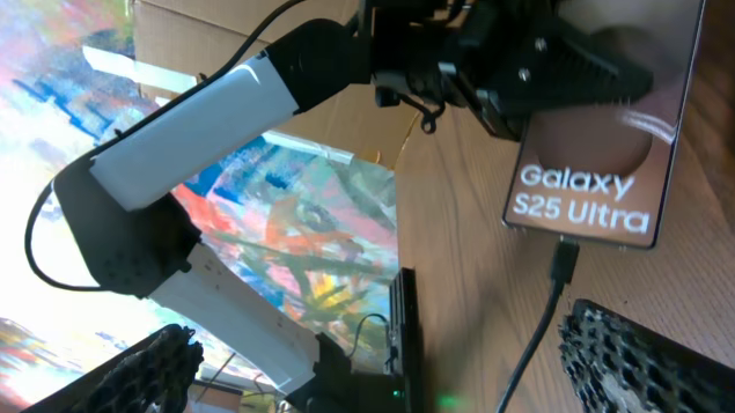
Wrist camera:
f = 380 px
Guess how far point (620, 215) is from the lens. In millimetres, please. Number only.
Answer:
183
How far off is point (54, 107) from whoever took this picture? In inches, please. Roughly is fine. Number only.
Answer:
34
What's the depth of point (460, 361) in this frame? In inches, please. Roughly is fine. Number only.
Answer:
17
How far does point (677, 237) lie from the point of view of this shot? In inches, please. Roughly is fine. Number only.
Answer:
9
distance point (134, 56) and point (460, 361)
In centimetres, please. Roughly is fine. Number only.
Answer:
84
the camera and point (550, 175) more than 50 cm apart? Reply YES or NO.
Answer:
NO
